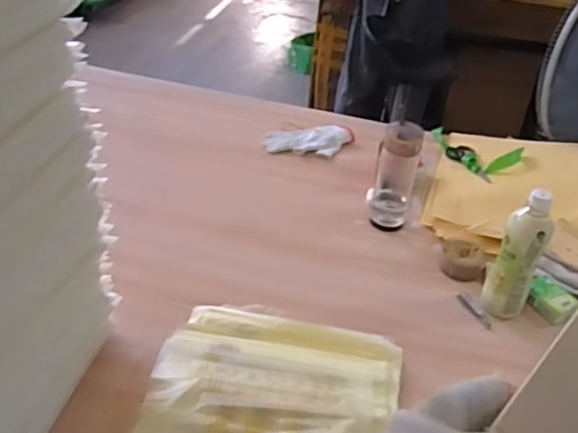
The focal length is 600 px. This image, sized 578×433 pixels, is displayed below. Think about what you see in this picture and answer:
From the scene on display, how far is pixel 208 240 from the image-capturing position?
1117 mm

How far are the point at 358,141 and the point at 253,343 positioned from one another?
0.606 metres

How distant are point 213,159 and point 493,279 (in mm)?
617

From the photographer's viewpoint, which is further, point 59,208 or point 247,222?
point 247,222

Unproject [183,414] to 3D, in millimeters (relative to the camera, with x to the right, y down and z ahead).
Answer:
(-125, 235, 713)

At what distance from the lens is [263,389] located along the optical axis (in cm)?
74.5

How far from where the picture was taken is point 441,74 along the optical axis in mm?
2440

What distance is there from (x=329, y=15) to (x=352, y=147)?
4.916 ft

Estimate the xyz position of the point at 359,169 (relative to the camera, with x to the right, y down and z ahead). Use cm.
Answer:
(14.3, -9.7, 123.2)

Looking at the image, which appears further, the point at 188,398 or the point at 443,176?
the point at 443,176

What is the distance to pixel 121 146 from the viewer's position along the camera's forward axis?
117.4cm

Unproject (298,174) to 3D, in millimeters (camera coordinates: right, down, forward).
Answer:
(20, -86, 1231)

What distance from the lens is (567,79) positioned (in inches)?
56.72

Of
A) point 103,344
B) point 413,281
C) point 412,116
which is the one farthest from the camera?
point 412,116

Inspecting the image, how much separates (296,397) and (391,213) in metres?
0.453

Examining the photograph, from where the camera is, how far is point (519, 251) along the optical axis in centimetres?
85.7

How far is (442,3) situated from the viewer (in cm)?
221.8

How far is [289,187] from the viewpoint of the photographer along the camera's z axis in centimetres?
121.4

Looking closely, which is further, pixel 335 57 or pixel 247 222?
pixel 335 57

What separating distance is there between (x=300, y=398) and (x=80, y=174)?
0.367 m

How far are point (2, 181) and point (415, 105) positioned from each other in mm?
2145

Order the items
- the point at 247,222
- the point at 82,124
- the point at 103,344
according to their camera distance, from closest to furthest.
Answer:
the point at 82,124 → the point at 103,344 → the point at 247,222

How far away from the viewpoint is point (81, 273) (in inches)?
27.75
